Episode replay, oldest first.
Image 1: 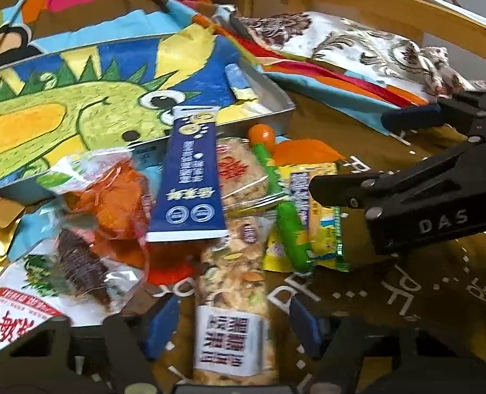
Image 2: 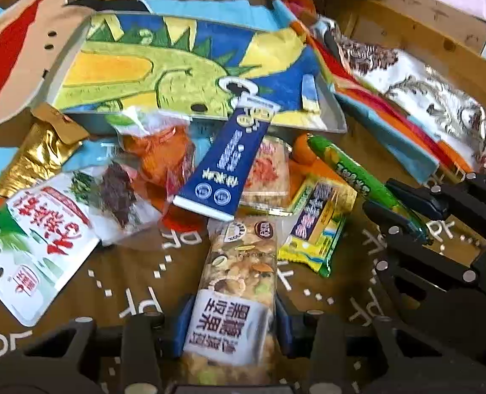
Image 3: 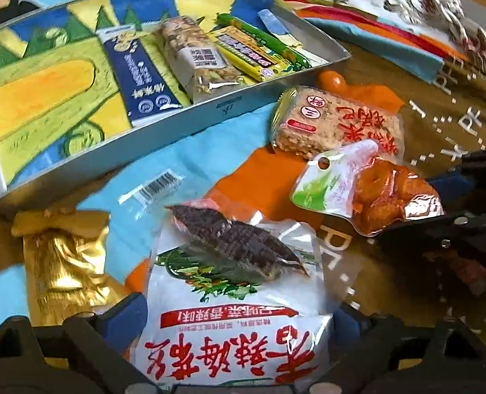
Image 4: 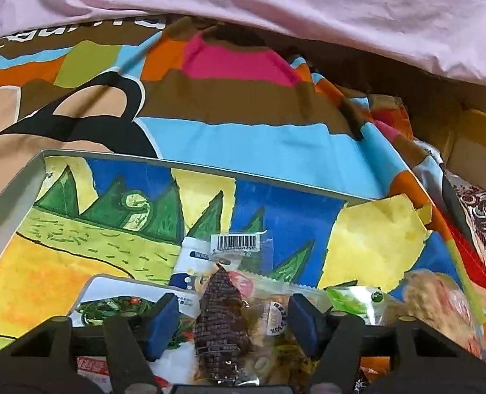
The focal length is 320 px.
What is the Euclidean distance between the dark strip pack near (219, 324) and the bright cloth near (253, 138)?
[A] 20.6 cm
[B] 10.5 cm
[A]
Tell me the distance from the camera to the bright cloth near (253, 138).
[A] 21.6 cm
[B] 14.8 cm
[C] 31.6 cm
[C]
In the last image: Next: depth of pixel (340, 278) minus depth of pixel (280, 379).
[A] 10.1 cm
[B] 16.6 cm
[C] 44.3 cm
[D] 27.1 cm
[A]
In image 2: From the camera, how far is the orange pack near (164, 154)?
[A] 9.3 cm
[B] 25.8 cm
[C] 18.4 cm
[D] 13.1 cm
[B]
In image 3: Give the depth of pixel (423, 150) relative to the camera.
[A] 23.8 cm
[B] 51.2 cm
[A]
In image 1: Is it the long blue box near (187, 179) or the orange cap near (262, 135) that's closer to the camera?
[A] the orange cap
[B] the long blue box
[B]
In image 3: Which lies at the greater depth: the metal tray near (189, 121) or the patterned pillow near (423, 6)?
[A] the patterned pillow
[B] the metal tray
[A]
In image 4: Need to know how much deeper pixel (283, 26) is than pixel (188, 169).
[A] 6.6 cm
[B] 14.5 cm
[B]
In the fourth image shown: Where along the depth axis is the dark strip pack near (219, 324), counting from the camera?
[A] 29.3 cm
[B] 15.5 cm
[B]
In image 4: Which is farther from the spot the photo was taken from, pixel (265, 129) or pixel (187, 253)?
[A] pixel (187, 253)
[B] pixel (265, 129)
[B]
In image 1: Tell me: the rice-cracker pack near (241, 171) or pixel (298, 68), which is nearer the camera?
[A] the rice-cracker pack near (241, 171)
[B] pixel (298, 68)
[A]
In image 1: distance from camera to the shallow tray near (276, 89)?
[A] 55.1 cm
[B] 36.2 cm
[B]
